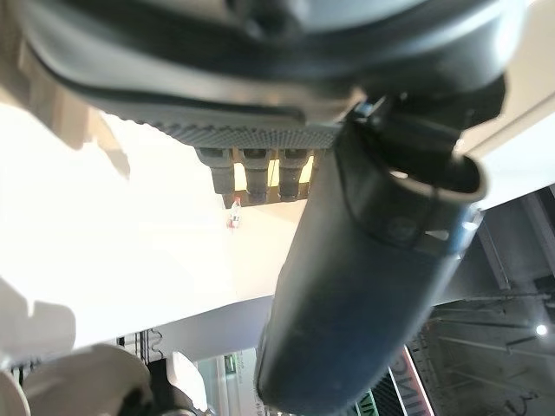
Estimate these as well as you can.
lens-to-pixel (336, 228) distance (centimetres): 6.1
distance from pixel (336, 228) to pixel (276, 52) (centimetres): 3.7
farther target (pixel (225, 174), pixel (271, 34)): pixel (225, 174)
